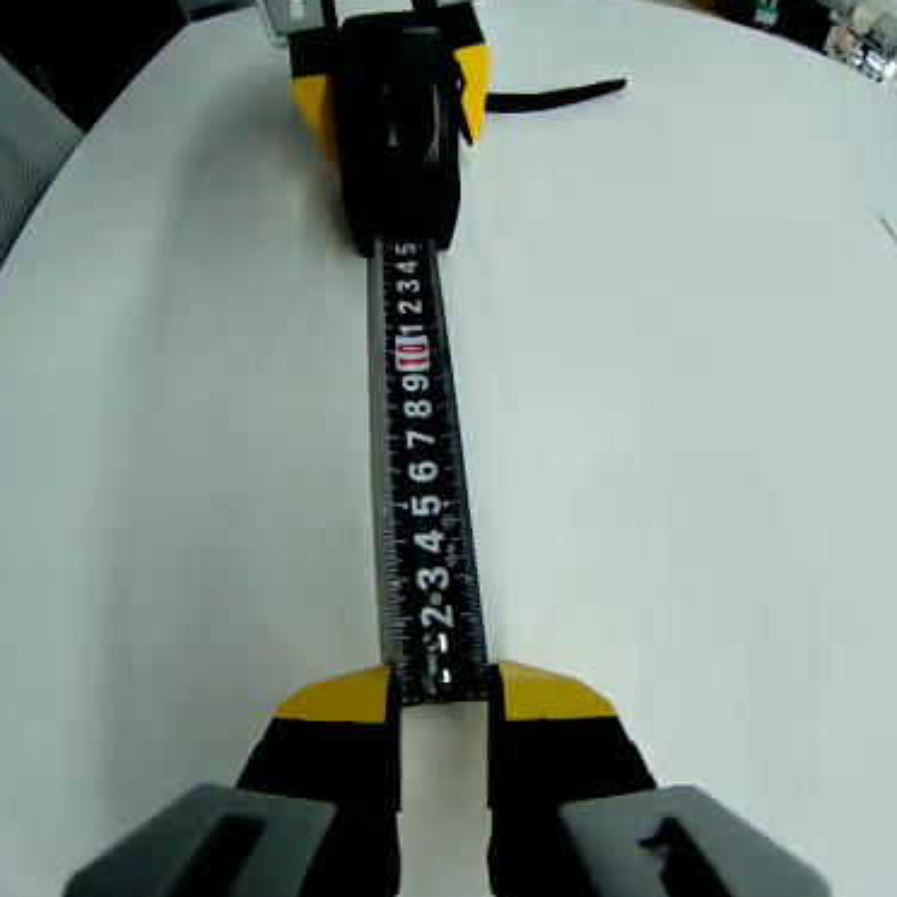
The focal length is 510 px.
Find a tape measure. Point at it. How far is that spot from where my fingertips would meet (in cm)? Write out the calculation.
Where the fingertips would meet: at (466, 661), depth ≈ 12.5 cm
Tape measure: at (437, 654), depth ≈ 11.1 cm
Forward = object depth − fingertip depth = 11.1 − 12.5 = -1.4 cm
Right of the fingertips ≈ -0.7 cm
Down from the fingertips ≈ -0.9 cm
Distance = √(forward² + right² + down²) = √((-1.4)² + (-0.7)² + (-0.9)²) = 1.8 cm
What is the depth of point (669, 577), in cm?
13.8
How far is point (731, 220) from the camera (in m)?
0.216
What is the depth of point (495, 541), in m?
0.143
